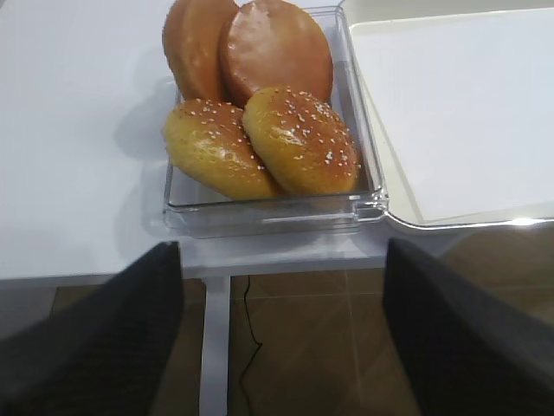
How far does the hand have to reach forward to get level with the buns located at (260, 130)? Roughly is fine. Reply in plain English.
The gripper's remaining advance to be level with the buns located at (260, 130) is 6 inches.
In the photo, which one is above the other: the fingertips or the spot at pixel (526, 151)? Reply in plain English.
In the photo, the spot at pixel (526, 151) is above the fingertips.
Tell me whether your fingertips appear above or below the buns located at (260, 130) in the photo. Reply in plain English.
In the photo, the fingertips are below the buns located at (260, 130).
